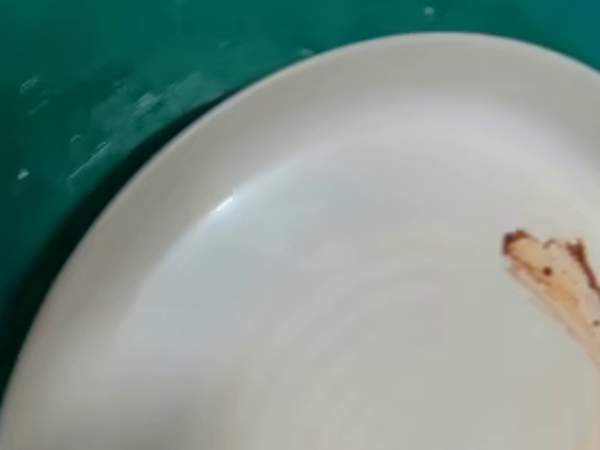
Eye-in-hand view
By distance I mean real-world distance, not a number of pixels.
The spot at x=164, y=156 lies at a distance from the spot at x=330, y=38 of about 4.5 centimetres.
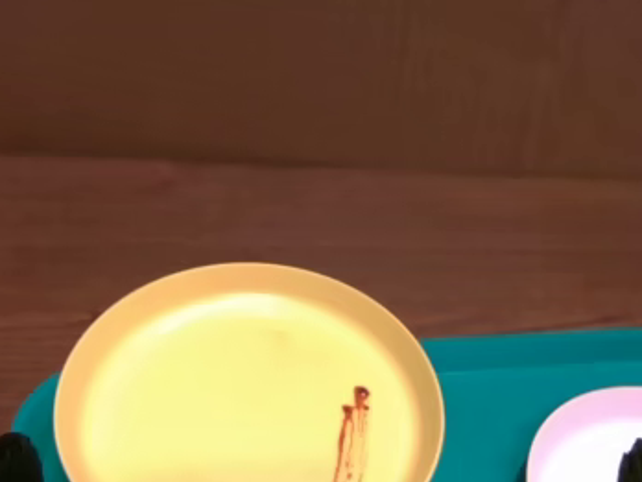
The spot at x=462, y=466 lies at a distance from the spot at x=294, y=375 of about 9.9 centimetres.
